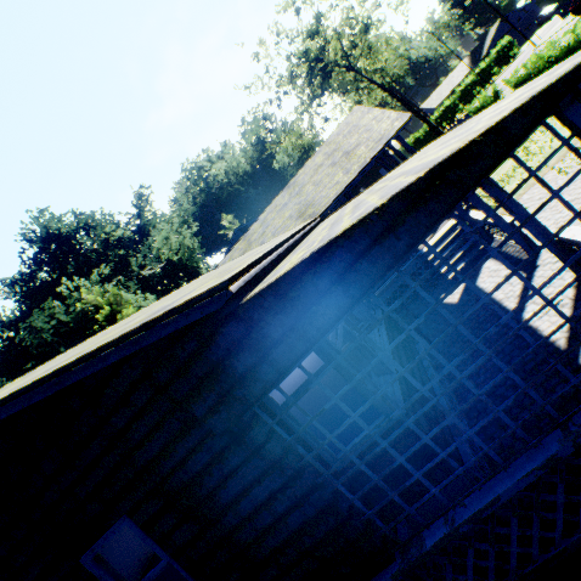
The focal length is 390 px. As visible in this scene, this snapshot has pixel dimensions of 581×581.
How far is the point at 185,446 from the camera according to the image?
15.4ft

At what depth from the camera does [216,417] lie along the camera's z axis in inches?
156

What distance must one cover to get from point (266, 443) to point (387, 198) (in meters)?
2.98

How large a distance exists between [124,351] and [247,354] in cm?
125

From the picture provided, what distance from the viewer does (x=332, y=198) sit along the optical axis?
1296 centimetres

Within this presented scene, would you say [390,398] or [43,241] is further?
[43,241]

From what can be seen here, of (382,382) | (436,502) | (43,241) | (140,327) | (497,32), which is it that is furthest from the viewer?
(497,32)

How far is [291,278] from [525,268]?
26.0 ft

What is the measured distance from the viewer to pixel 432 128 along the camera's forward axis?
40841 millimetres

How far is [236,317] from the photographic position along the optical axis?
3.66m

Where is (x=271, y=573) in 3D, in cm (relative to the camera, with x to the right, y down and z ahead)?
(-22, 329, 493)

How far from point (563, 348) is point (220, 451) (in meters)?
5.55

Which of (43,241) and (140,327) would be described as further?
(43,241)

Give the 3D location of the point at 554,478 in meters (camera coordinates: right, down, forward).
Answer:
(2.70, 1.89, 4.20)

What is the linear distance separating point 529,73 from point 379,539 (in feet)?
86.3

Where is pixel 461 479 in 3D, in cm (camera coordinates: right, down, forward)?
(206, 225, 496)

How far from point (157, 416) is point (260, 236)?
42.5 ft

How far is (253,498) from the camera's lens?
4.72 metres

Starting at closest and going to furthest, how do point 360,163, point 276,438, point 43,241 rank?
point 276,438 → point 360,163 → point 43,241

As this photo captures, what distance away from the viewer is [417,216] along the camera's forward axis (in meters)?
3.18

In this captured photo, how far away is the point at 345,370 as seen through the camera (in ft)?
15.5

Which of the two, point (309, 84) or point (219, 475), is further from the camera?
point (309, 84)

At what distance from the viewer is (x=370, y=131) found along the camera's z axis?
45.2ft
